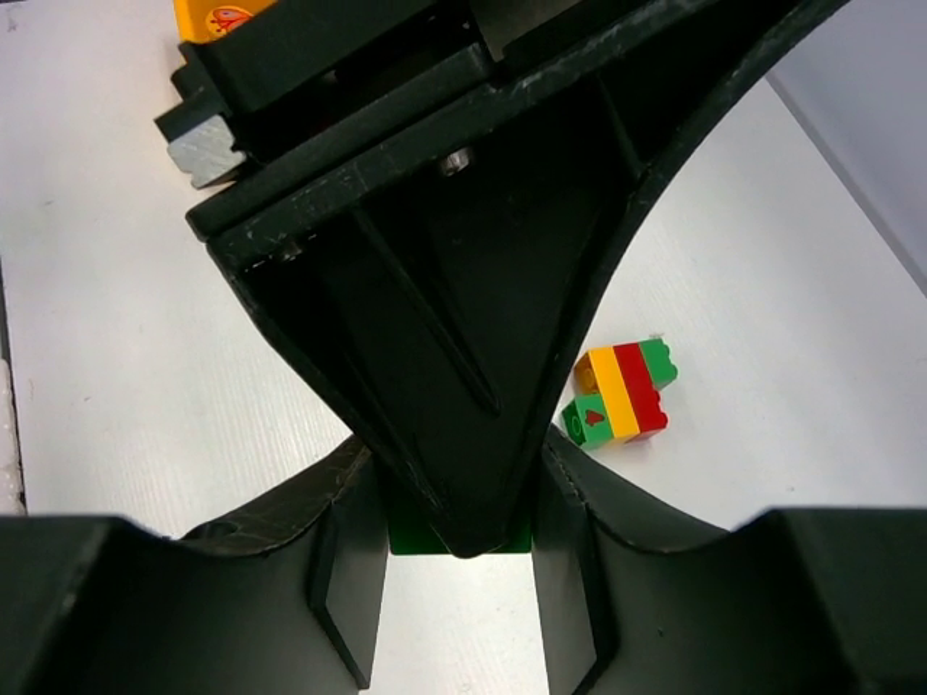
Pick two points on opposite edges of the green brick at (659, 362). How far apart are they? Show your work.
Real size ≈ 3.3 cm
Edge pixels: (651, 339), (668, 384)
Size in pixels = sqrt((668 - 651)^2 + (384 - 339)^2) = 48 px
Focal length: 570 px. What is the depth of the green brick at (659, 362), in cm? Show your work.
Depth = focal length * real size / size in pixels = 570 * 3.3 / 48 = 39.2 cm
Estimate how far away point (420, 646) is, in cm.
33.7
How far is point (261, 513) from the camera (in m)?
0.082
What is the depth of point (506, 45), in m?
0.073
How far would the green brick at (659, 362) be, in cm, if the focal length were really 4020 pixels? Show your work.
Depth = focal length * real size / size in pixels = 4020 * 3.3 / 48 = 276.4 cm
